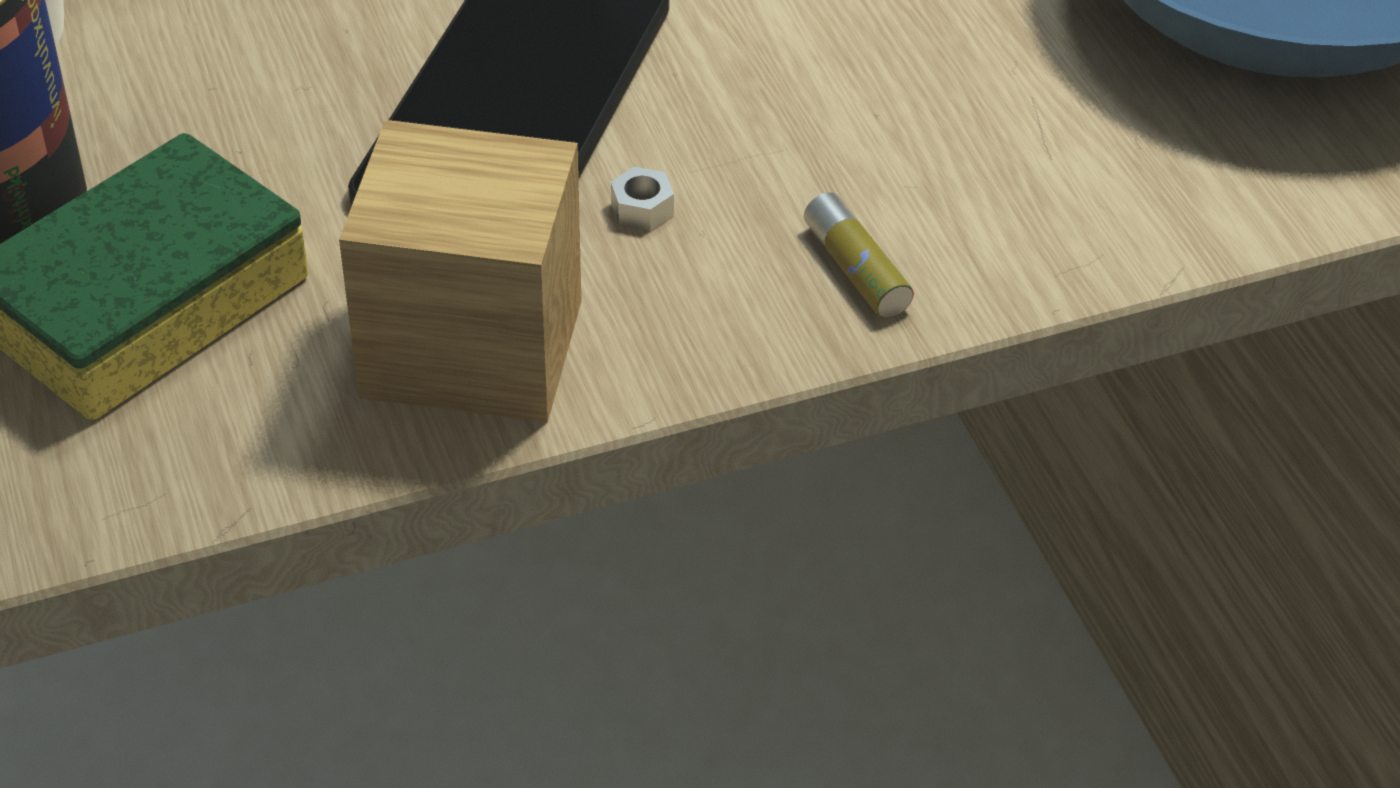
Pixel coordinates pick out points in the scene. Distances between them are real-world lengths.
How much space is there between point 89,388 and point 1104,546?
3.238 ft

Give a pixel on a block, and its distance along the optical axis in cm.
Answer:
[463,269], 72.3 cm

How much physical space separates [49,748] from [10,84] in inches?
36.79

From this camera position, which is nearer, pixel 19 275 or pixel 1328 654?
pixel 19 275

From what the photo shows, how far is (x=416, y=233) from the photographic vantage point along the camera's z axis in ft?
2.38

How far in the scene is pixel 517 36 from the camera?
0.88m

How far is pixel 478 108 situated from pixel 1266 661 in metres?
0.75

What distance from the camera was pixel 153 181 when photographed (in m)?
0.80

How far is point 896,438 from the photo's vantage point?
5.921 ft

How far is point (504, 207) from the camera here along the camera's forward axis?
0.73m

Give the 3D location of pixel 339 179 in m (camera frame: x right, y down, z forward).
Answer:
(-0.124, -0.074, 0.842)

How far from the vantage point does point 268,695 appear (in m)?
1.64

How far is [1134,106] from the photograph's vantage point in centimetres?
87.6

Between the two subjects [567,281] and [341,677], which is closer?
[567,281]

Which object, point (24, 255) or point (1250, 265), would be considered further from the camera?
point (1250, 265)

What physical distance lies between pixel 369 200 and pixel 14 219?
13.3 centimetres

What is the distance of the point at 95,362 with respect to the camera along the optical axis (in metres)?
0.75

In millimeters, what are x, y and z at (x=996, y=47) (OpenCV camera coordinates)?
(109, -127, 898)

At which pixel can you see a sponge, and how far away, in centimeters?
[144,273], 76.6 centimeters
